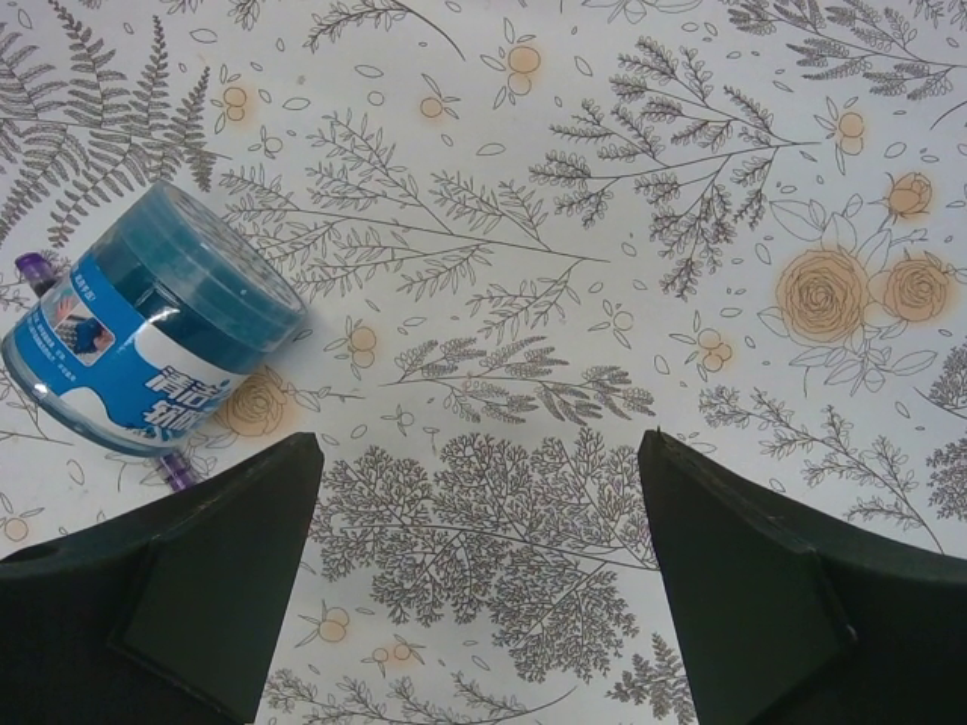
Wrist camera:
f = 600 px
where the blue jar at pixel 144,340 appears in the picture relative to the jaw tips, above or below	above
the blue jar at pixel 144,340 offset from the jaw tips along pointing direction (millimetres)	37
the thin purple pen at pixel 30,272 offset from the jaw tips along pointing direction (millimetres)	93
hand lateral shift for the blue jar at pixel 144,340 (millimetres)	left by 100
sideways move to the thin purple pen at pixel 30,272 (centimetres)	left by 17.5
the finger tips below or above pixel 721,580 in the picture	above
